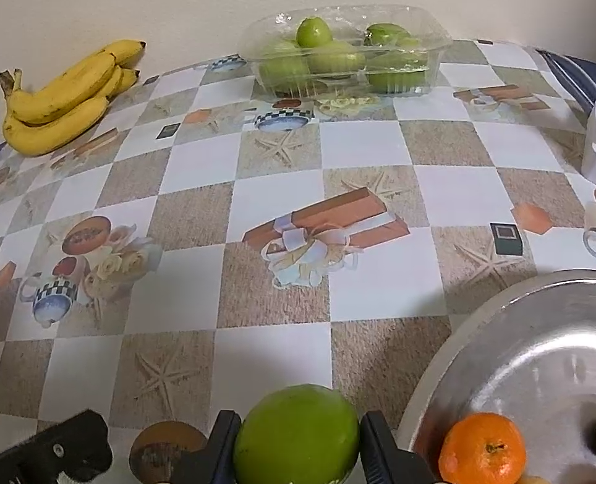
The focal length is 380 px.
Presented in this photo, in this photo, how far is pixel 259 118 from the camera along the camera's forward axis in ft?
1.11

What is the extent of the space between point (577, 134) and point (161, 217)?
384 mm

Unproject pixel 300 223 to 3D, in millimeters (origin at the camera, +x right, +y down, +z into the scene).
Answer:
(1, -12, 254)

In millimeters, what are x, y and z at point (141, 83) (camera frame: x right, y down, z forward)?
(-213, -234, 471)

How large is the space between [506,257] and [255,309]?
0.16 m

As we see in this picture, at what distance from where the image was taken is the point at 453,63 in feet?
1.23

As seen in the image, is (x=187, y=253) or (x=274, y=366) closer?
(x=274, y=366)

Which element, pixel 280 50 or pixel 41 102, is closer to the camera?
pixel 280 50

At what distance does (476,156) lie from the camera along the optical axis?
27.4 cm

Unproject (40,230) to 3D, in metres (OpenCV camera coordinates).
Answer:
(-0.251, -0.025, 0.313)

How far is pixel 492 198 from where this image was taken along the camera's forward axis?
0.25 meters

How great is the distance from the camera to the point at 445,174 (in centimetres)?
26.6

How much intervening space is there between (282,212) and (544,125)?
264 mm

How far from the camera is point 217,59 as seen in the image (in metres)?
0.46

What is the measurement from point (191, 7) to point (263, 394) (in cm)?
45.7

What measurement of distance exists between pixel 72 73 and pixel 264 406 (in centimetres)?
49.4

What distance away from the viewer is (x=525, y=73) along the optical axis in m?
0.36

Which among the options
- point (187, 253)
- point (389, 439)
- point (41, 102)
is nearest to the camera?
point (389, 439)

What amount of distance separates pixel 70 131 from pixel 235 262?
1.084ft

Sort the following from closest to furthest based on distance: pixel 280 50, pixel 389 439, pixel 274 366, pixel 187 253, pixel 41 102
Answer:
pixel 389 439 < pixel 274 366 < pixel 187 253 < pixel 280 50 < pixel 41 102

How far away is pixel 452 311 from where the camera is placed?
200 mm

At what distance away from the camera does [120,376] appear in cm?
20.7

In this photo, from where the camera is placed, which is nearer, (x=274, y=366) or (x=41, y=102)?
(x=274, y=366)
